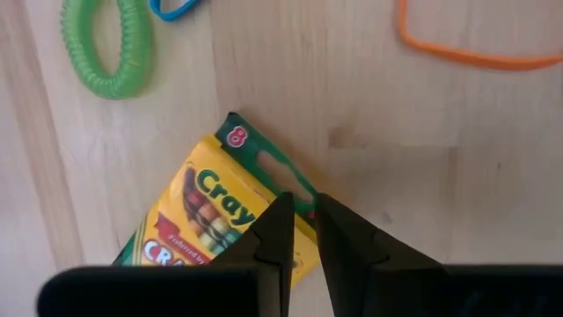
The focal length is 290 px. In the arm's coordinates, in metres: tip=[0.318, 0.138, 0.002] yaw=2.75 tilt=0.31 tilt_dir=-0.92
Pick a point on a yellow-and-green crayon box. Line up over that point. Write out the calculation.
Yellow-and-green crayon box: at (220, 193)
Going straight down, the gripper lands at: (312, 196)
Error right in the picture ≈ -0.036 m
Error up in the picture ≈ 0.001 m
Picture right, in the arm's axes = (cos(yaw), sin(yaw)) = (cos(2.75), sin(2.75)) = (-0.924, 0.382)
Picture up, in the arm's axes = (-sin(yaw), cos(yaw)) = (-0.382, -0.924)
Move = error right · picture right + error up · picture up = -0.036 · (-0.924, 0.382) + 0.001 · (-0.382, -0.924) = (0.033, -0.015) m
New position = tip + move = (0.318, 0.138) + (0.033, -0.015) = (0.351, 0.123) m
Distance to move = √(0.033² + (-0.015)²) = 0.036 m
Already lined up (within 0.02 m)? 0.036 ≥ 0.02, so no
